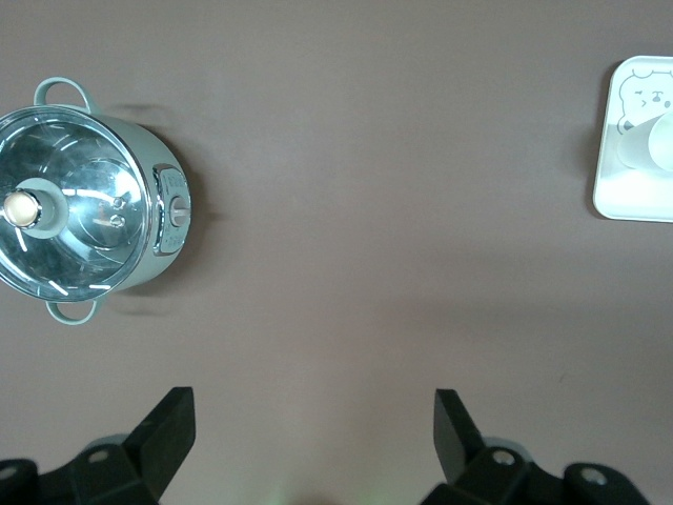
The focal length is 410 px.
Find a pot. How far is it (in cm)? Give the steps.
Pixel: (97, 209)
Endpoints: (15, 287), (134, 124)
Size in pixels = √((134 - 15)² + (287 - 124)²) = 202 px
True size ≈ 26.2 cm
Depth = focal length × true size / size in pixels = 410 × 26.2 / 202 = 53.2 cm
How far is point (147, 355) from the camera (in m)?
0.664
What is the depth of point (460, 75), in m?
0.572
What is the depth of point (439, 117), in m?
0.582
